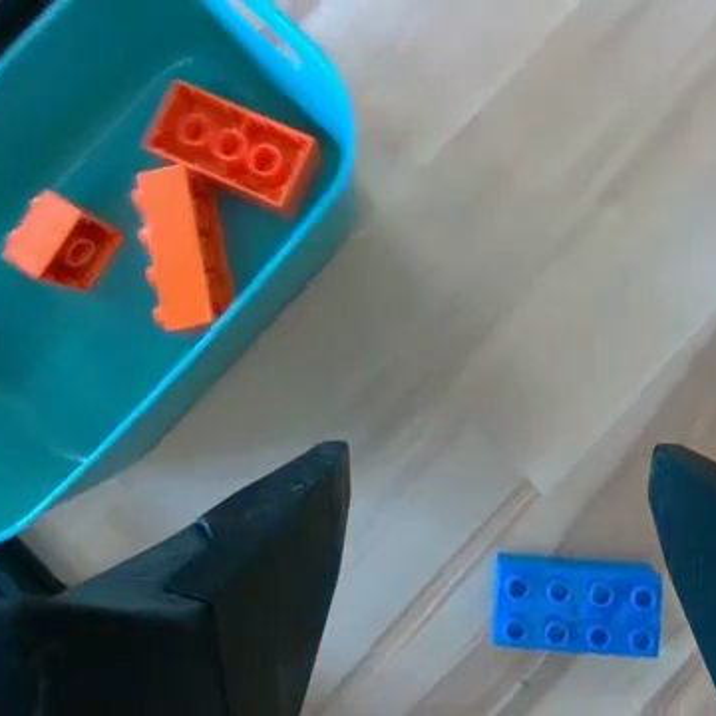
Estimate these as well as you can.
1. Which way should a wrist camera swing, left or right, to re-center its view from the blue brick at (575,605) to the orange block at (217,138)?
Left.
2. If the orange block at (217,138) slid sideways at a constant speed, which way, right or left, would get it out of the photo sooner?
Left.
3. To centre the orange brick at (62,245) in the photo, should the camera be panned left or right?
Left.
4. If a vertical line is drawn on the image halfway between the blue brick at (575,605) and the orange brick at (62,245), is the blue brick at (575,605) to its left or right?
Right.
